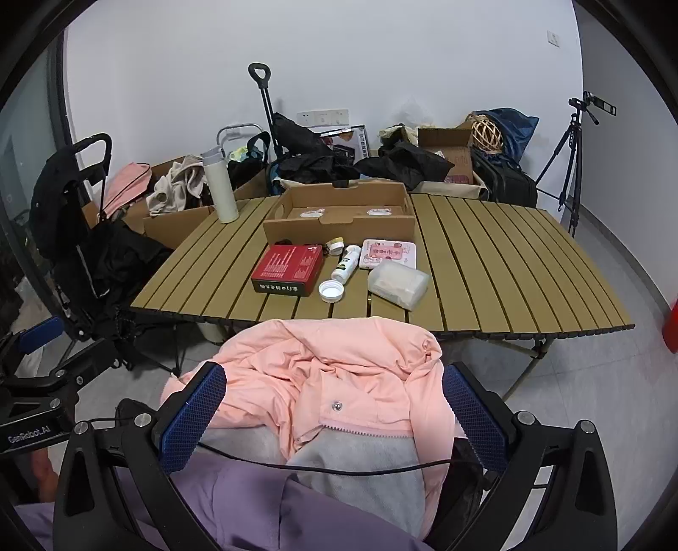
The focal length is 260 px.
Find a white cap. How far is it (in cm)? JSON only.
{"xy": [331, 290], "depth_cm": 42.5}
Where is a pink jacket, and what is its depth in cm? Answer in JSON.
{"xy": [339, 373], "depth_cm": 29.1}
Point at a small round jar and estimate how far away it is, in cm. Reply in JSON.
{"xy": [334, 246], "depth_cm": 50.0}
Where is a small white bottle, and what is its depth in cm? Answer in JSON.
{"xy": [348, 263], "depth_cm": 45.3}
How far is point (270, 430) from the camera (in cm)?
28.0
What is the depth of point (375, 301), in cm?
41.5
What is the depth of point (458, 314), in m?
0.377
